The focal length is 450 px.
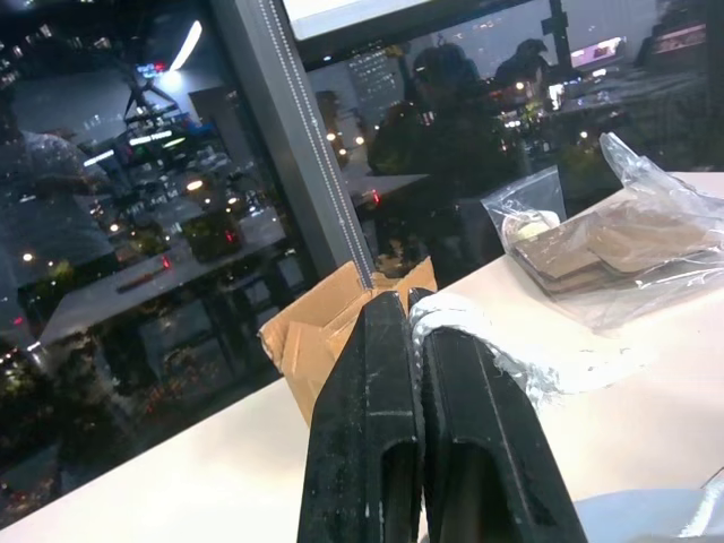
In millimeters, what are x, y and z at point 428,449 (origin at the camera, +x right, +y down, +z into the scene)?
(10, 26, 65)

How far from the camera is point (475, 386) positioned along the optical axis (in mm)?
66

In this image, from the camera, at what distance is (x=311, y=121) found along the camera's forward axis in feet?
2.50

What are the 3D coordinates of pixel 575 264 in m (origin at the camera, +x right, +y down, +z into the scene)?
(0.257, -0.010, 0.531)

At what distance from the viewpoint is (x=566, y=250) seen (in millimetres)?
566

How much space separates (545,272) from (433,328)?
1.731ft

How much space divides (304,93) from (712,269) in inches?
24.13

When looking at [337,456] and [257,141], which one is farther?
[257,141]

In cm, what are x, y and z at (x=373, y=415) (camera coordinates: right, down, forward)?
(0.2, 2.0, 6.1)

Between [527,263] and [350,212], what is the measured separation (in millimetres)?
332

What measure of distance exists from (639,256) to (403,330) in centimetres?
50.3

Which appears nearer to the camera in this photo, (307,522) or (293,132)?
(307,522)

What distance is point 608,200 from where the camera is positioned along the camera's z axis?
636mm

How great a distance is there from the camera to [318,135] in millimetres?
770

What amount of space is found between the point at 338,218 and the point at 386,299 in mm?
739

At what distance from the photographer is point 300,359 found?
1.194ft

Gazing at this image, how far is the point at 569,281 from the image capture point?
1.718ft

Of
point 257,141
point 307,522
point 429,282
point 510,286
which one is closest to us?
point 307,522

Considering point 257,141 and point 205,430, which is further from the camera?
point 257,141

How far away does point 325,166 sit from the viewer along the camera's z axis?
0.79m

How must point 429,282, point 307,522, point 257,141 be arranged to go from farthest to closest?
point 257,141 > point 429,282 > point 307,522

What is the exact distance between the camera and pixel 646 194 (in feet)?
1.83
